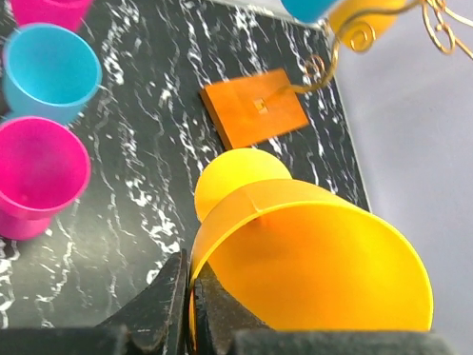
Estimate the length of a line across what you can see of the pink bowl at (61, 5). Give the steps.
Physical size ≈ 7.7 cm
Edges: (12, 8), (88, 8)
Size in the image = 88 - 12 = 76 px
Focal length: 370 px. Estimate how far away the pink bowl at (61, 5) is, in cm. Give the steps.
Distance from the camera = focal length · physical size / size in the image = 370 · 7.7 / 76 = 37.5 cm
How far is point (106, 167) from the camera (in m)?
0.519
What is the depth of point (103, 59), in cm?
55.6
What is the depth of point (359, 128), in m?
0.849
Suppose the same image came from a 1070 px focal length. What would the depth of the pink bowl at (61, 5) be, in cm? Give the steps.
Distance from the camera = focal length · physical size / size in the image = 1070 · 7.7 / 76 = 108.4 cm
